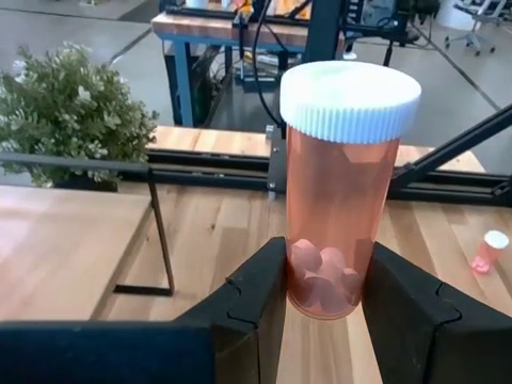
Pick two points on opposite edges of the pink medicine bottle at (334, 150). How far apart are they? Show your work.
Physical size ≈ 6.5 cm
Opposite edges: (296, 306), (357, 62)
Size in the image = √((357 − 296)² + (306 − 62)²) = 252 px
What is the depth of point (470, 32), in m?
4.507
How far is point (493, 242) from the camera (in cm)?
44.5
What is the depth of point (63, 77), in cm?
38.1
